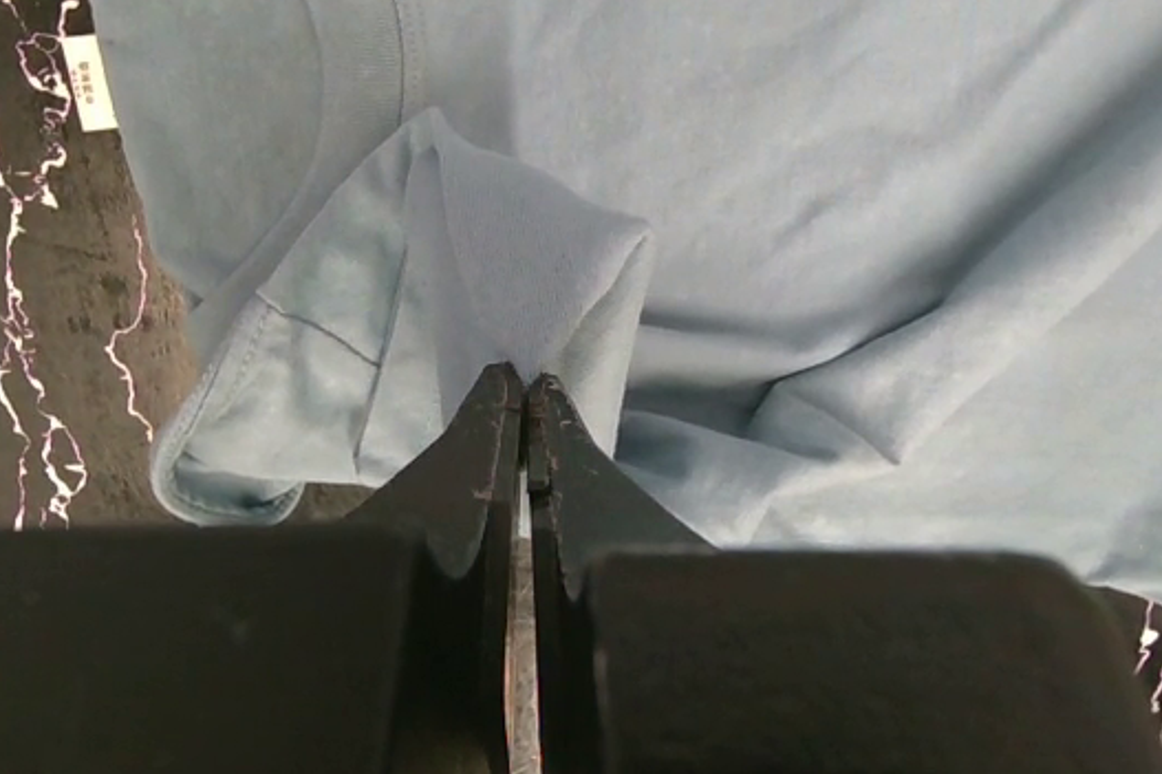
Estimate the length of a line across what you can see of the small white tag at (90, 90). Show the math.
Actual size ~ 2.4 cm
Endpoints: (78, 37), (99, 129)
Apparent size = sqrt((99 - 78)**2 + (129 - 37)**2) = 94 px
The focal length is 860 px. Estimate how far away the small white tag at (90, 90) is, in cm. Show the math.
Depth = focal length * actual size / apparent size = 860 * 2.4 / 94 = 22.0 cm
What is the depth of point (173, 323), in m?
0.252
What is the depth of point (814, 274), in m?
0.267
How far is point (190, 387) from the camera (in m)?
0.258
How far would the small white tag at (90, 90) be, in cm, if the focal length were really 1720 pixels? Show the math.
Depth = focal length * actual size / apparent size = 1720 * 2.4 / 94 = 43.9 cm
